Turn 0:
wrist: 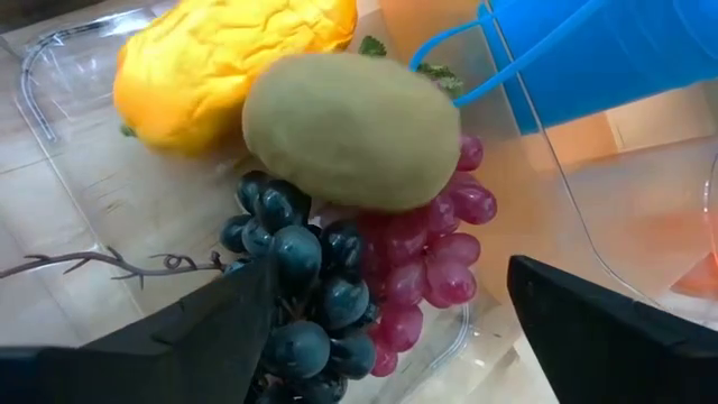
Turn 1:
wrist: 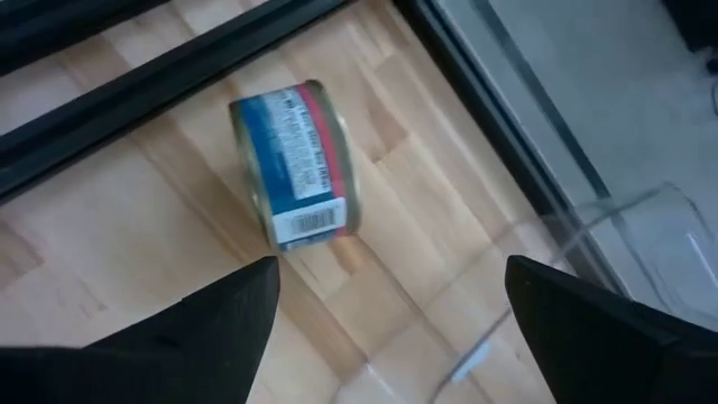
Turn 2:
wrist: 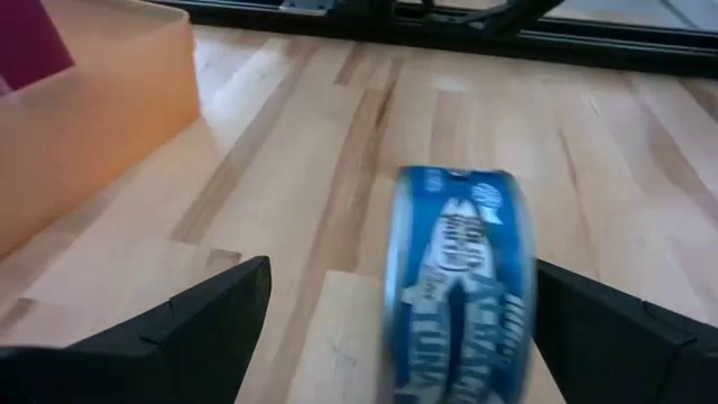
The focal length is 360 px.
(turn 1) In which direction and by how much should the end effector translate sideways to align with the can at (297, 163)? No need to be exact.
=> left: 4 centimetres
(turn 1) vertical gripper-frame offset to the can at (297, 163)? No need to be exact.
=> up: 2 centimetres
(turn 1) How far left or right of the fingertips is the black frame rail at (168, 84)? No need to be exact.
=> left: 12 centimetres
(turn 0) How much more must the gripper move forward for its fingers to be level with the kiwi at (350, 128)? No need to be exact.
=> 1 centimetre
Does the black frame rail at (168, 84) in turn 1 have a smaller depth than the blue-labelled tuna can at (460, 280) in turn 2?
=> nope
